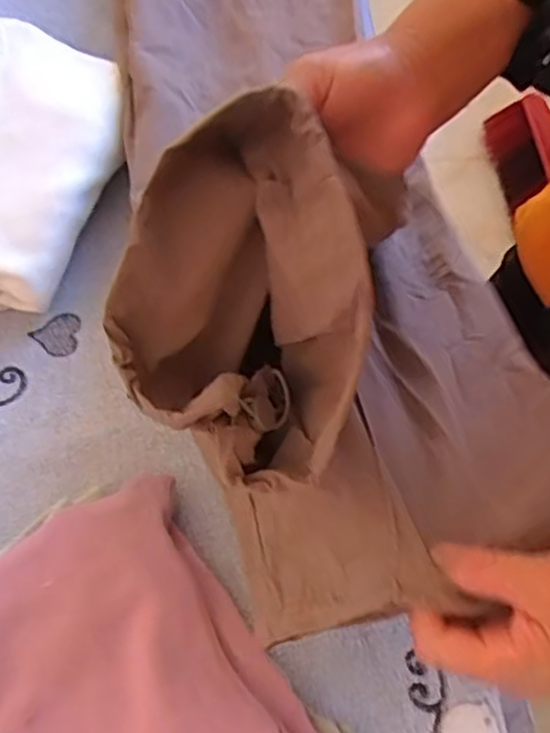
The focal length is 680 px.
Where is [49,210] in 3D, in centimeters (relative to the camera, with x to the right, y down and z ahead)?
(-19.9, -13.5, 58.3)

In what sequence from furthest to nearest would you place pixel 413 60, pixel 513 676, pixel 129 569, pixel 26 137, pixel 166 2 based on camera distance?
pixel 166 2, pixel 26 137, pixel 129 569, pixel 413 60, pixel 513 676

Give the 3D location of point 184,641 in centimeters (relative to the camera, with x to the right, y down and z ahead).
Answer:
(-6.1, 18.4, 43.9)

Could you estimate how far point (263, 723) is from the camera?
425 millimetres

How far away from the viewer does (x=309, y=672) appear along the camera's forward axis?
48.9 centimetres

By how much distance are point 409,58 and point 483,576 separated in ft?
0.885

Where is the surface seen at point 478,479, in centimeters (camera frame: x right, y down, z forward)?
(11.3, 6.5, 39.6)

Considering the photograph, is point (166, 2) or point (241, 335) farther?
point (166, 2)

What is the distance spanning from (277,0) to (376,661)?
2.095ft

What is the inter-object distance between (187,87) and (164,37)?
0.071 meters

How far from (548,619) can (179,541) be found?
0.268 meters

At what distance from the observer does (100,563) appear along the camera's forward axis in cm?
45.6

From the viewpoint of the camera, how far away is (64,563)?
0.454 meters

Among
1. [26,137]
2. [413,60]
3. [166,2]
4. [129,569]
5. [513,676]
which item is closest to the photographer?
[513,676]

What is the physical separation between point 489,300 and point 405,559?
8.36 inches

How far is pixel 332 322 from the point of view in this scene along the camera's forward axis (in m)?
0.314

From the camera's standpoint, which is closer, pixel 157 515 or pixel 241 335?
pixel 241 335

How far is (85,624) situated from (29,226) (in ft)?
1.097

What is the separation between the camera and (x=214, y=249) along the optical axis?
33.0 centimetres

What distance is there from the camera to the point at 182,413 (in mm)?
304

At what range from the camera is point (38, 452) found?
545mm

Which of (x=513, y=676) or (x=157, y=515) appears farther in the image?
(x=157, y=515)

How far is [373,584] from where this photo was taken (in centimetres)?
35.0
